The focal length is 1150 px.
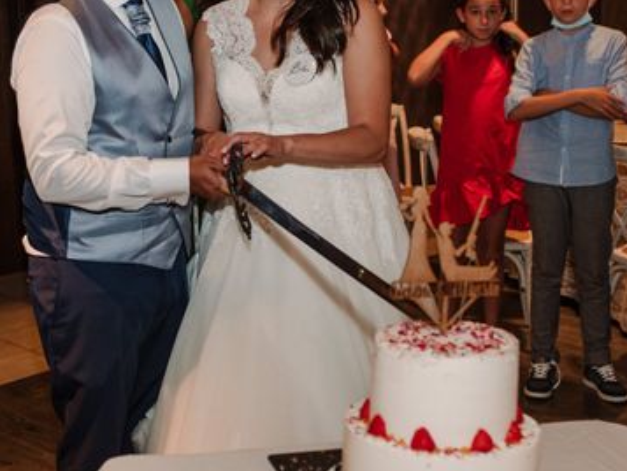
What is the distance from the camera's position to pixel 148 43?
2422 mm

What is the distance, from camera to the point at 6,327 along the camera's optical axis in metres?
5.27

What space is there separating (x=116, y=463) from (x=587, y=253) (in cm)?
253

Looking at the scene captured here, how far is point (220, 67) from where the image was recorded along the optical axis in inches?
104

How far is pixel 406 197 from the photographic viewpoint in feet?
16.9

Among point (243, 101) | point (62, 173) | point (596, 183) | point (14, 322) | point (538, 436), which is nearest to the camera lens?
point (538, 436)

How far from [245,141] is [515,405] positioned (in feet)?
2.75

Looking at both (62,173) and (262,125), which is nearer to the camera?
(62,173)

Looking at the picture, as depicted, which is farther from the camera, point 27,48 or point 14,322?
point 14,322

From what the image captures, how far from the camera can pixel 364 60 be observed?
8.44 feet

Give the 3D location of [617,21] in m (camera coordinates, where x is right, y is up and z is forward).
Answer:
(2.02, 1.42, 7.73)

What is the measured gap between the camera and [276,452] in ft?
6.35

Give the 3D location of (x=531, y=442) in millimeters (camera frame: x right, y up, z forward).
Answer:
(310, -294, 1675)

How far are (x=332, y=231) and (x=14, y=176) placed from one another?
151 inches

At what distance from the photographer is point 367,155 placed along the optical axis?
2574 mm

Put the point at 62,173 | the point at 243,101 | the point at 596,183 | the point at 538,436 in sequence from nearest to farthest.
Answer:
the point at 538,436 → the point at 62,173 → the point at 243,101 → the point at 596,183

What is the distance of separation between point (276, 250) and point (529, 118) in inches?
67.0

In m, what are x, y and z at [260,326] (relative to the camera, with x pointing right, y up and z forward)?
(-0.12, -0.20, 2.56)

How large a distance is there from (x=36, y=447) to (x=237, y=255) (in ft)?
5.43

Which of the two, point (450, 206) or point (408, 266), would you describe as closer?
point (408, 266)

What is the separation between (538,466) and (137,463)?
25.3 inches

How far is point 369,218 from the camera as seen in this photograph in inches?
106

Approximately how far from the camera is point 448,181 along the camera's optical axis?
460 centimetres
